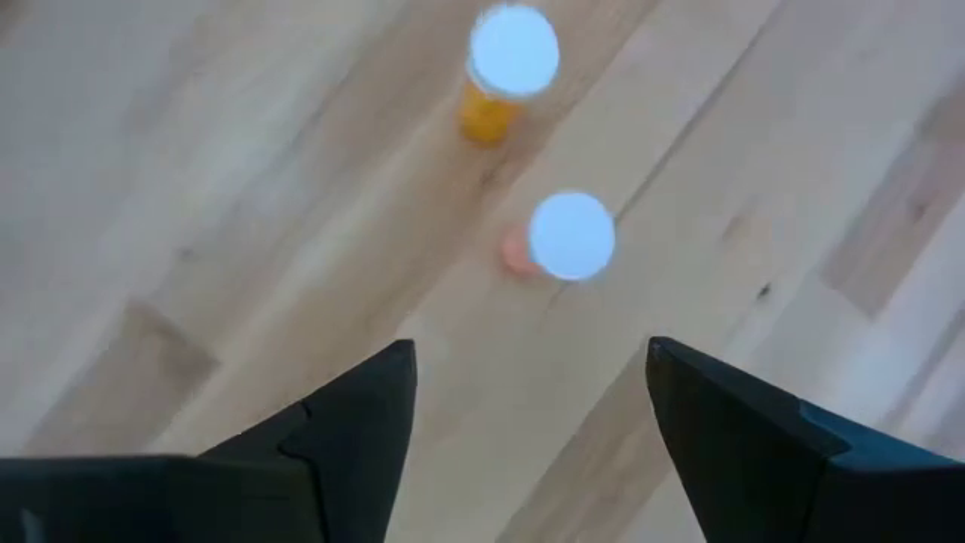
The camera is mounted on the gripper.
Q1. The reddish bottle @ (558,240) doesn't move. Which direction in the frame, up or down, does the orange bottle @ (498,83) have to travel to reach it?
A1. down

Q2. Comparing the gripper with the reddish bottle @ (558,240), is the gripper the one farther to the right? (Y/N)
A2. N

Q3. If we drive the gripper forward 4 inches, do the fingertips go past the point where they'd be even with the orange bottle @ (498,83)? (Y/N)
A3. Y

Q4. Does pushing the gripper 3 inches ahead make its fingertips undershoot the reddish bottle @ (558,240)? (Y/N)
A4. N

